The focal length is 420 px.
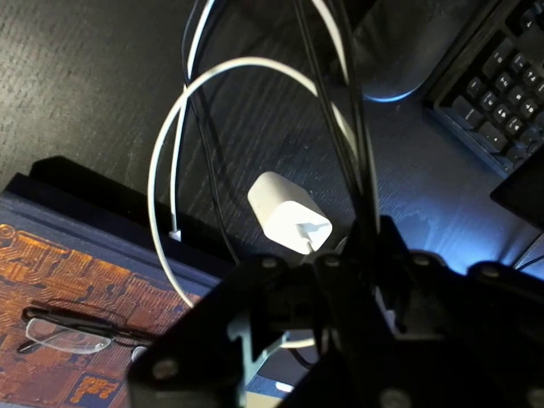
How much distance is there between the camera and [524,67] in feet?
1.126

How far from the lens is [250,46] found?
305mm

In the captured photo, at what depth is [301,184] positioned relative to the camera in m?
0.362

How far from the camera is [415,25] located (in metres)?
0.296

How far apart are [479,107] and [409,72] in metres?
0.087

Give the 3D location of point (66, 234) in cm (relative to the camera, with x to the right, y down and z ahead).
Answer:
(-13.1, 1.9, 27.3)

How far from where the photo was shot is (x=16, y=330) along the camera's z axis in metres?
0.292

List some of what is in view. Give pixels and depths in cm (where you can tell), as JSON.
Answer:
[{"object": "book", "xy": [59, 271], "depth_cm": 28.2}, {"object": "white charger plug", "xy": [289, 212]}, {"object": "white cable", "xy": [253, 60]}, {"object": "black cord", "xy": [316, 73]}]

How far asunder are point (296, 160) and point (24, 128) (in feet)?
0.648

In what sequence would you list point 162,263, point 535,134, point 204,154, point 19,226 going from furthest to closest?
1. point 535,134
2. point 204,154
3. point 162,263
4. point 19,226

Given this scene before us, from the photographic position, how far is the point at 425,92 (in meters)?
0.356

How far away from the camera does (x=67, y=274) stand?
0.931 feet

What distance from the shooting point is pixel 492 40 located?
33.1cm

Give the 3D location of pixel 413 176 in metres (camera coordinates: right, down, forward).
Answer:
(0.137, -0.026, 0.393)

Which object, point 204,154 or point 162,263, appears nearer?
point 162,263

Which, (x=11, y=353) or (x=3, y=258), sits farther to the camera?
(x=11, y=353)

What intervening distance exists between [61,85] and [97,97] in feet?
0.074

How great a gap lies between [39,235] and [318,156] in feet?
0.701
